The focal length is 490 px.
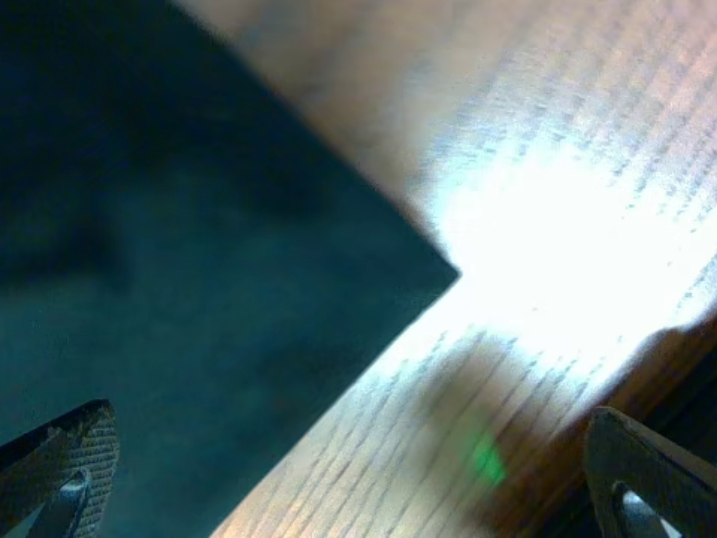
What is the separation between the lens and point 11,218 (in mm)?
122

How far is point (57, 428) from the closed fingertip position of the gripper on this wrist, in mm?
51

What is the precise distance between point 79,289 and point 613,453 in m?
0.132

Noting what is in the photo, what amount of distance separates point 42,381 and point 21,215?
0.051 meters

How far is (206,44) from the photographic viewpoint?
11.0 cm

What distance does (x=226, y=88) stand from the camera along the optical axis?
11.4 centimetres

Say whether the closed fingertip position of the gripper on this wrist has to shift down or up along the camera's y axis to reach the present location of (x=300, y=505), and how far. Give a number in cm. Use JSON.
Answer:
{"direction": "down", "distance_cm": 4.9}

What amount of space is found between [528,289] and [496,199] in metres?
0.030

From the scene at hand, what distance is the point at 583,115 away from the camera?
12.3cm

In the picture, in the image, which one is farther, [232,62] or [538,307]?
[538,307]

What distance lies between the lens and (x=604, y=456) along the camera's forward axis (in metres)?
0.091

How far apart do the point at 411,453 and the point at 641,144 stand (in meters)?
0.117

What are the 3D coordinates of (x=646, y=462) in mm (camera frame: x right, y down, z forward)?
(47, 31, 79)

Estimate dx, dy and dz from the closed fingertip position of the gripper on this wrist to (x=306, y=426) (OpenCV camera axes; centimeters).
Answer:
(-1.5, 1.6, 6.1)

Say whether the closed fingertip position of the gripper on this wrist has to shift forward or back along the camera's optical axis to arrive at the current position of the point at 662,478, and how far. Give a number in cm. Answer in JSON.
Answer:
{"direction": "back", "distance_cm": 2.0}

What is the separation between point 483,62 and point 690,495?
96mm

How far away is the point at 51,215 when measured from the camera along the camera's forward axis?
122 mm

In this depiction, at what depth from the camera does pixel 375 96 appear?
0.386 ft

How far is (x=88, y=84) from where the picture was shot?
11.1cm

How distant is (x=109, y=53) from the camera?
0.109 meters

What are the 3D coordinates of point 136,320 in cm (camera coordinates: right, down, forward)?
(-6.3, 1.5, 13.6)

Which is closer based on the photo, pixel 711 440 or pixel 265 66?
pixel 265 66

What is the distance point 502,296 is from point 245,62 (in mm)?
94

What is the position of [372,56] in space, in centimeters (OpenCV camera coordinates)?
(0.3, -5.0, 11.4)
